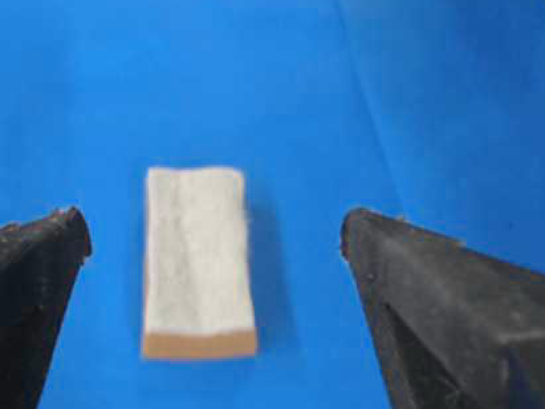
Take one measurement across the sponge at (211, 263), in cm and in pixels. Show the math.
Real size ≈ 5.5 cm
Endpoints: (143, 263), (249, 263)
Size in the image = 249 - 143 = 106 px
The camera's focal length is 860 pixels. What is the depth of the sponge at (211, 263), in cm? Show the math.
Distance = focal length · real size / size in the image = 860 · 5.5 / 106 = 44.6 cm
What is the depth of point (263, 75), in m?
0.575
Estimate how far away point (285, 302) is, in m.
0.466
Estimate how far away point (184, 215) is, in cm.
46.8
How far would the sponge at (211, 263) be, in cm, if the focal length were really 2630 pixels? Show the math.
Distance = focal length · real size / size in the image = 2630 · 5.5 / 106 = 136.5 cm
